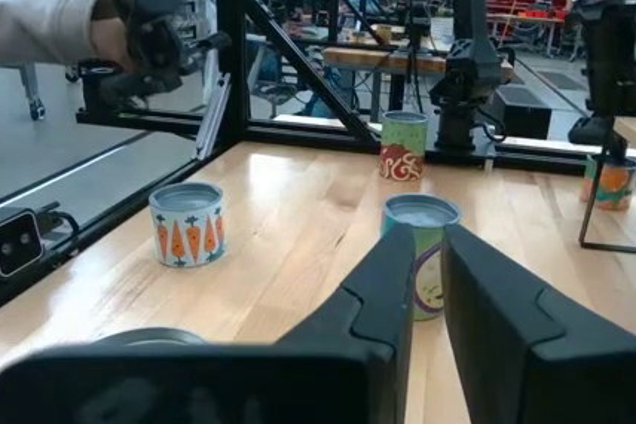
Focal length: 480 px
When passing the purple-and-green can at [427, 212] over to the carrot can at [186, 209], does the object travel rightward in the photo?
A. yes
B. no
B

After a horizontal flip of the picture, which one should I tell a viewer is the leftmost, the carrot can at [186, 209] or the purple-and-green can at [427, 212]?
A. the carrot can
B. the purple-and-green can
B

